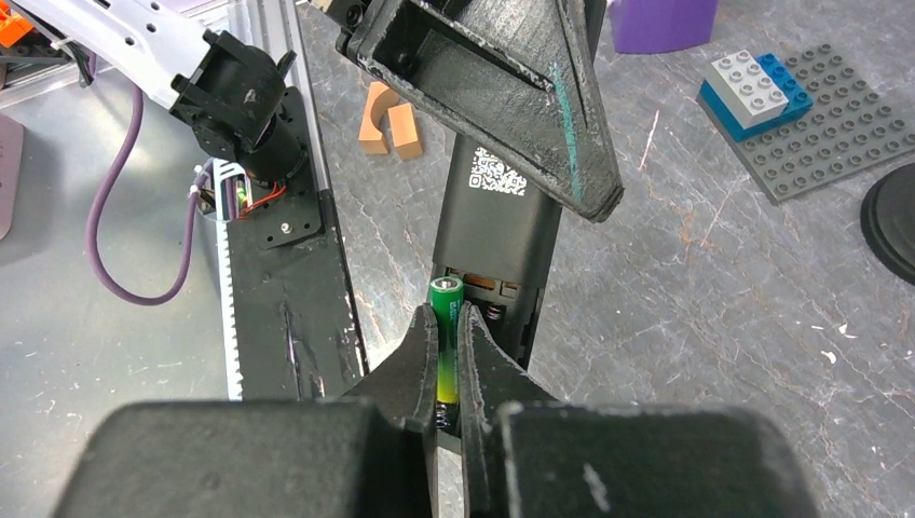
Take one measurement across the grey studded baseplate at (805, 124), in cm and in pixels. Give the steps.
Physical size ≈ 13.2 cm
Endpoints: (738, 156), (874, 92)
Size in the image = √((874 − 738)² + (156 − 92)²) = 150 px
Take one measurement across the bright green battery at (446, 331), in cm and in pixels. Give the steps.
Physical size ≈ 3.9 cm
Endpoints: (446, 276), (446, 403)
Size in the image = 403 − 276 = 127 px
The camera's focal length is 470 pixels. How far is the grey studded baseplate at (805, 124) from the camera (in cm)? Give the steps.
Depth = focal length × physical size / size in the image = 470 × 13.2 / 150 = 41.4 cm
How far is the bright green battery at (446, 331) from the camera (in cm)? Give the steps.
Depth = focal length × physical size / size in the image = 470 × 3.9 / 127 = 14.4 cm
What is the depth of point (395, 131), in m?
0.469
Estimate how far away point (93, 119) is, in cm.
59.3
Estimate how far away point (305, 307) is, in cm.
44.0
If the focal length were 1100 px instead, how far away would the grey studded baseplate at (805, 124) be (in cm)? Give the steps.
Depth = focal length × physical size / size in the image = 1100 × 13.2 / 150 = 96.8 cm
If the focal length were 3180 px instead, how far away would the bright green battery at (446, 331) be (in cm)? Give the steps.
Depth = focal length × physical size / size in the image = 3180 × 3.9 / 127 = 97.7 cm
